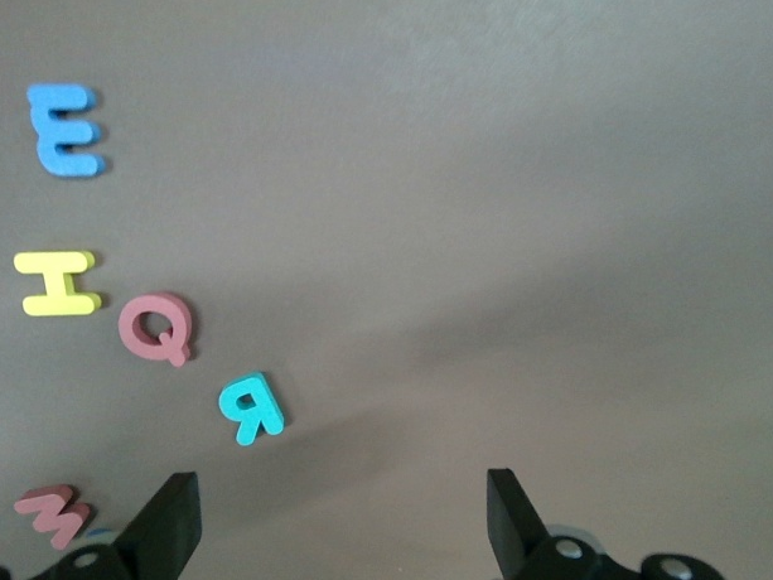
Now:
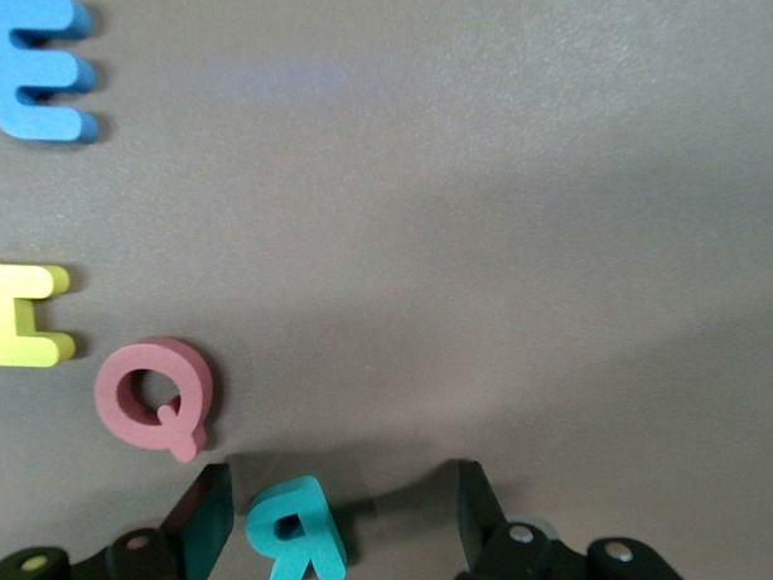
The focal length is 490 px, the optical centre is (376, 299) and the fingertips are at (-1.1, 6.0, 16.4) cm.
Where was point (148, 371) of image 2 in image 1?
[150, 312]
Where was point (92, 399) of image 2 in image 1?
[117, 332]
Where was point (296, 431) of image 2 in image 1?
[247, 344]
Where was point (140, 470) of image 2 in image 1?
[150, 375]
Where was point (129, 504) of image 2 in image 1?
[143, 399]
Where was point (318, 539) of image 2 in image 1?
[264, 408]
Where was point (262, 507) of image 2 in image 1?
[229, 390]
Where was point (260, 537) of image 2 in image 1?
[228, 409]
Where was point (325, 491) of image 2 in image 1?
[267, 379]
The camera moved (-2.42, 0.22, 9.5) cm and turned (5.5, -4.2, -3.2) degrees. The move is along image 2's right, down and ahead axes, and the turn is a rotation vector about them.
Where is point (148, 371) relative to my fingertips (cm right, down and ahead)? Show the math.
In image 1: (150, 312)
Lens distortion: small
With the camera's turn undone = (150, 312) rotated by (-5.5, 4.2, 3.2) degrees = (189, 347)
Shift in x = 189 - 148 = 41 px
Pixels from centre = 189 - 376 = -187 px
Depth = (focal length * move right - pixels from centre * move ahead) / shift = (490 * (-2.42) - (-187) * 9.5) / 41 = (-1185.8 - (-1776.5)) / 41 = 590.7 / 41 = 14.4 cm
Right of the camera = (x - centre x) * depth / focal length = (148 - 376) * 14.4 / 490 = -6.7 cm
Down from the camera = (y - centre y) * depth / focal length = (371 - 299) * 14.4 / 490 = 2.1 cm
Offset = (right, down, depth) - fingertips = (-6.7, 2.1, 14.4) - (-1.1, 6.0, 16.4) = (-5.6, -3.9, -2.0) cm
Would closing now pinch that exact spot? no
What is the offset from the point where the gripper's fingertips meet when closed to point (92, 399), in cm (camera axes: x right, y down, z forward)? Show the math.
In image 1: (117, 332)
Lens distortion: small
With the camera's turn undone = (117, 332) rotated by (-5.5, 4.2, 3.2) degrees = (156, 364)
Shift in x = 156 - 92 = 64 px
Pixels from centre = 156 - 376 = -220 px
Depth = (focal length * move right - pixels from centre * move ahead) / shift = (490 * (-2.42) - (-220) * 9.5) / 64 = (-1185.8 - (-2090)) / 64 = 904.2 / 64 = 14.1 cm
Right of the camera = (x - centre x) * depth / focal length = (92 - 376) * 14.1 / 490 = -8.2 cm
Down from the camera = (y - centre y) * depth / focal length = (399 - 299) * 14.1 / 490 = 2.9 cm
Offset = (right, down, depth) - fingertips = (-8.2, 2.9, 14.1) - (-1.1, 6.0, 16.4) = (-7.1, -3.1, -2.3) cm
Would closing now pinch that exact spot? no
